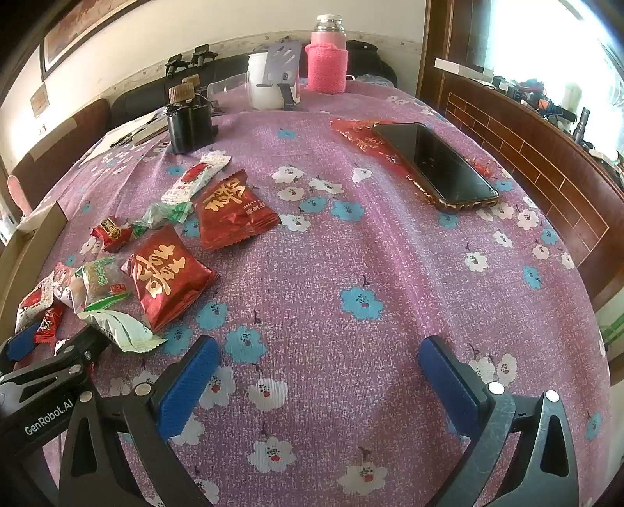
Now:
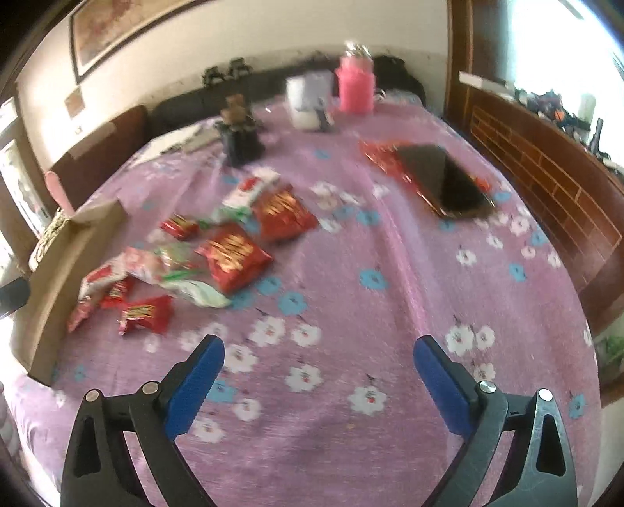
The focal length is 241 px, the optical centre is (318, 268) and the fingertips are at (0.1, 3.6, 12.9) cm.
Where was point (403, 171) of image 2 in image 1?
[387, 152]
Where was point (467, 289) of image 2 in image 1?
[481, 306]
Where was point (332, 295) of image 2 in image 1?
[301, 330]
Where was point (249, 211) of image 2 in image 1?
[189, 208]
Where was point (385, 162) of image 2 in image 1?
[364, 141]
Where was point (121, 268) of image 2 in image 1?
[49, 292]
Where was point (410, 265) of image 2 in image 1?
[409, 275]
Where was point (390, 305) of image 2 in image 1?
[386, 342]
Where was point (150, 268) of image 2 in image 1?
[74, 293]
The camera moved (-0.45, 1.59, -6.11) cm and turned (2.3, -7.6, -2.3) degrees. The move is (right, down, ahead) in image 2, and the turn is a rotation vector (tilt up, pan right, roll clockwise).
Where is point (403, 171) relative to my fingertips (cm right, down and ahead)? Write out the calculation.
Same point in image 1: (387, 152)
Lens distortion: too large to triangulate
Depth ~ 27.2 cm
Right of the camera ~ 10.8 cm
Down from the camera ~ -12.2 cm
Offset = (right, down, depth) - fingertips = (10.8, -12.2, 27.2) - (0.1, 3.6, 12.9) = (10.7, -15.8, 14.3) cm
Between the fingers? no
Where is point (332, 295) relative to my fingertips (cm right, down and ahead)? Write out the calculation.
Same point in image 1: (301, 330)
Lens distortion: small
Corrected for the turn = (301, 330) rotated by (-2.3, 7.6, 2.3) degrees = (330, 340)
Parallax in y = 340 - 295 = 45 px
Pixels from centre = 340 - 268 = 72 px
Depth = (focal length * move down - pixels from centre * move ahead) / parallax = (241 * 1.59 - 72 * (-6.11)) / 45 = (383.19 - (-439.92)) / 45 = 823.11 / 45 = 18.3 cm
Right of the camera = (x - centre x) * depth / focal length = (332 - 318) * 18.3 / 241 = 1.1 cm
Down from the camera = (y - centre y) * depth / focal length = (295 - 268) * 18.3 / 241 = 2.1 cm
Offset = (right, down, depth) - fingertips = (1.1, 2.1, 18.3) - (0.1, 3.6, 12.9) = (1.0, -1.5, 5.4) cm
Between the fingers? no
